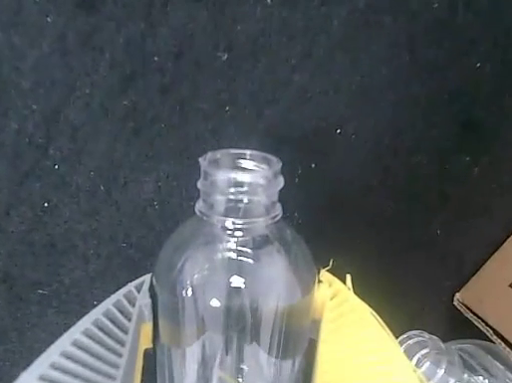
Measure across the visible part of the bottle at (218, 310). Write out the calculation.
Actual span ≈ 4.0 cm
Edges: (155, 310), (311, 310)
Apparent span = 311 - 155 = 156 px
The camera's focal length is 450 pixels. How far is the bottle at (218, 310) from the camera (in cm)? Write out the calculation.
Depth = focal length · actual span / apparent span = 450 · 4.0 / 156 = 11.5 cm
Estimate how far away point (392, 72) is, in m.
0.133
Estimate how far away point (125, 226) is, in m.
0.143
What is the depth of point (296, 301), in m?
0.113
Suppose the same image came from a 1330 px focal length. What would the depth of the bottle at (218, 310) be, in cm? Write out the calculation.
Depth = focal length · actual span / apparent span = 1330 · 4.0 / 156 = 34.1 cm
